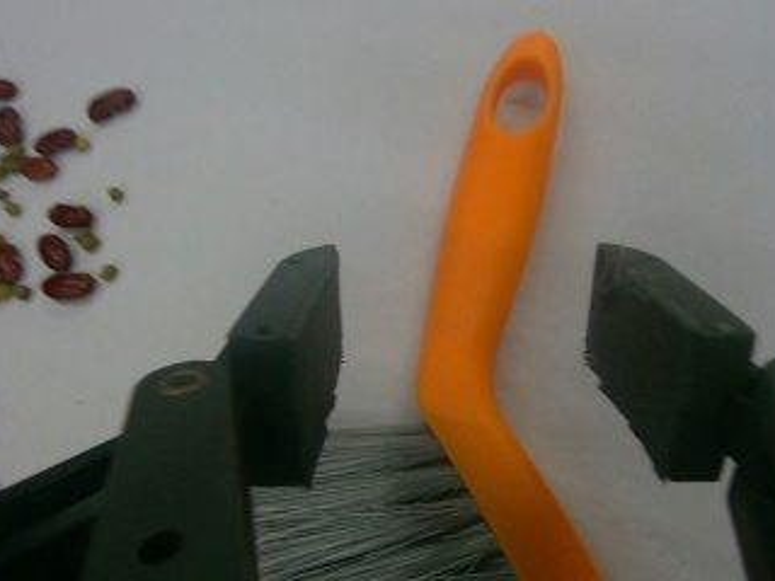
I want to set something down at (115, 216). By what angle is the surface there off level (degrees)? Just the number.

0

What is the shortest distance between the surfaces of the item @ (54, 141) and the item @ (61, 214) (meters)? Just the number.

0.02

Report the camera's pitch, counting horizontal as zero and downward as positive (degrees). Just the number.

70

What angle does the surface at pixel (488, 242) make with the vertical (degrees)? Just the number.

85

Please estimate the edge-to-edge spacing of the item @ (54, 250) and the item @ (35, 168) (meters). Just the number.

0.02

